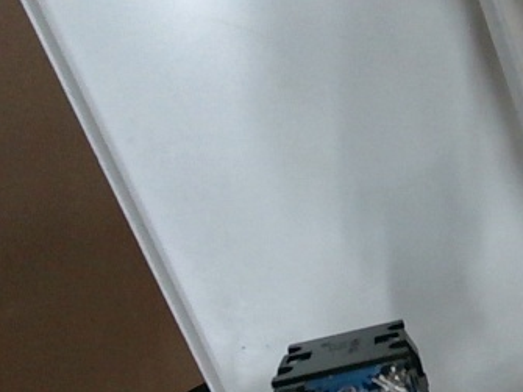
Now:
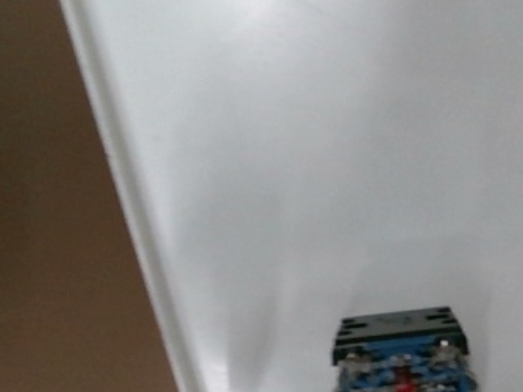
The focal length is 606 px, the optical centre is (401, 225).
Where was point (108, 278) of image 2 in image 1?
[108, 252]
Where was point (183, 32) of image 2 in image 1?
[138, 55]
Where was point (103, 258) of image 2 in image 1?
[102, 237]
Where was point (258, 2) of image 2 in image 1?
[191, 25]
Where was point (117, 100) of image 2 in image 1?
[97, 112]
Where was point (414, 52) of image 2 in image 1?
[313, 48]
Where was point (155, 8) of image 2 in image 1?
[115, 40]
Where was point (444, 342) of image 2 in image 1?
moved
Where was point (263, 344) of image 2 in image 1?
[234, 280]
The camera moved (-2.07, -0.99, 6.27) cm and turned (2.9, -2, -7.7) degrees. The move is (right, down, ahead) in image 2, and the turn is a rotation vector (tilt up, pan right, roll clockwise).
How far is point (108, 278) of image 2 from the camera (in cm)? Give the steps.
Same point in image 1: (108, 252)
Lens distortion: small
With the camera's turn undone = (108, 252) rotated by (-2.9, 2, 7.7) degrees = (130, 244)
Disparity in y = 244 - 278 = -34 px
Pixels from centre = 244 - 225 = 19 px
Depth = (focal length · move down - pixels from centre · move ahead) / disparity = (606 · (-0.99) - 19 · 6.27) / (-34) = (-599.94 - 119.13) / (-34) = -719.07 / (-34) = 21.1 cm
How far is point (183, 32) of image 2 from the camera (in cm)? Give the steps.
Same point in image 1: (138, 55)
Lens distortion: small
With the camera's turn undone = (138, 55) rotated by (-2.9, 2, 7.7) degrees = (188, 58)
Disparity in y = 58 - 32 = 26 px
Pixels from centre = 58 - 225 = -167 px
Depth = (focal length · move down - pixels from centre · move ahead) / disparity = (606 · (-0.99) - (-167) · 6.27) / 26 = (-599.94 - (-1047.09)) / 26 = 447.15 / 26 = 17.2 cm
